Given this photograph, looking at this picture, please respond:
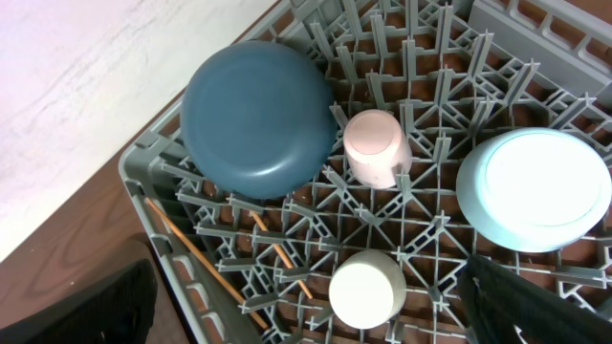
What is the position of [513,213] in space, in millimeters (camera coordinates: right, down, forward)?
(176, 36, 257)

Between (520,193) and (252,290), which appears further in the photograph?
(252,290)

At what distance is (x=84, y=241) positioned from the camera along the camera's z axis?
1.784ft

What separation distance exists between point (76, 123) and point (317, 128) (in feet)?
1.32

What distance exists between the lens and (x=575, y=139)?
255 mm

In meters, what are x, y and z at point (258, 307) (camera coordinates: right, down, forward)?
(-0.052, 0.161, 0.364)

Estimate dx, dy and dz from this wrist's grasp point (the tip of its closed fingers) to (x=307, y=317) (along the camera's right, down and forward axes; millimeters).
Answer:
(5, 145, 283)

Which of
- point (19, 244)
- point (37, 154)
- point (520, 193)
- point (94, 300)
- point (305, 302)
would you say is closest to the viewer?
point (94, 300)

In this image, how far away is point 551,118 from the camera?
33.9 cm

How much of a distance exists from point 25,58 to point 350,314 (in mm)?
490

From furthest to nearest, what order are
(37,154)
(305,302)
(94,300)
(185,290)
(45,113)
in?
(37,154), (45,113), (305,302), (185,290), (94,300)

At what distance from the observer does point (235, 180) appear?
35.8 cm

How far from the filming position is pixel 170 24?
46.3 centimetres

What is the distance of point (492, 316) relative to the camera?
0.272 ft

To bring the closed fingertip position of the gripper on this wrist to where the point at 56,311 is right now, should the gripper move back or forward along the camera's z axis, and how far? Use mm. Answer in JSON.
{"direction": "back", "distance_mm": 33}

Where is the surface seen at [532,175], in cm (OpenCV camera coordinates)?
(19.3, 0.4, 25.9)

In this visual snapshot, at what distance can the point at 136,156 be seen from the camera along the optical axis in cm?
43.1

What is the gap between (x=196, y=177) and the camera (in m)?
0.46

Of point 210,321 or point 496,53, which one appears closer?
point 210,321

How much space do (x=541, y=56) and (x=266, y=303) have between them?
41.7 centimetres

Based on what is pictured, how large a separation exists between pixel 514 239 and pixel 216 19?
0.50 metres

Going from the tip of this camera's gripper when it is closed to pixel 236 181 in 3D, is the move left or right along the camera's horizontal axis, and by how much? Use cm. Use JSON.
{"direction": "left", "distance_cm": 7.7}

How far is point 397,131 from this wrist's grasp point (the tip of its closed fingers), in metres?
0.23

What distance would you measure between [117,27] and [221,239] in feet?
1.07

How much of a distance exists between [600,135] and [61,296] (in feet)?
2.62

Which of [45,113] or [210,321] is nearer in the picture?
[210,321]

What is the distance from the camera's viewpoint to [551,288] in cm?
30.7
